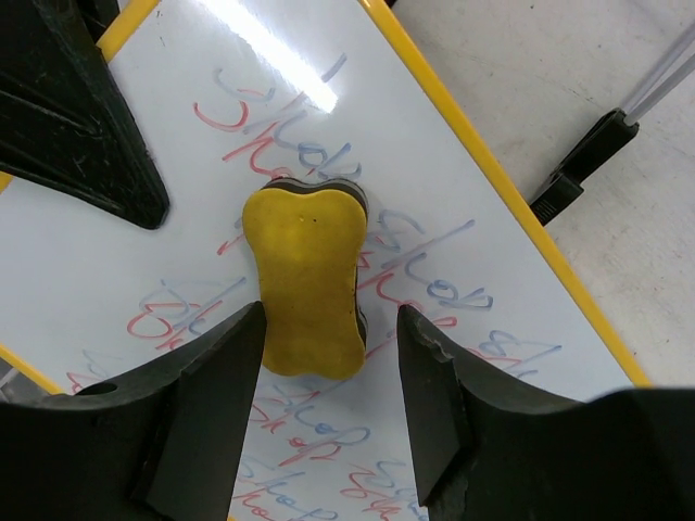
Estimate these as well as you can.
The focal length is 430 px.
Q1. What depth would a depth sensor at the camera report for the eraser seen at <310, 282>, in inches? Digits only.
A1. 5.6

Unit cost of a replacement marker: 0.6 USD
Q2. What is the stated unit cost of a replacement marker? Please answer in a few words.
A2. 0.6 USD

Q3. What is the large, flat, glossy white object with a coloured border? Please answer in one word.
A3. Whiteboard

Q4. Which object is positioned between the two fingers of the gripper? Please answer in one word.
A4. Eraser

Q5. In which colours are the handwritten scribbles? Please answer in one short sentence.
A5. The scribbles are red and blue.

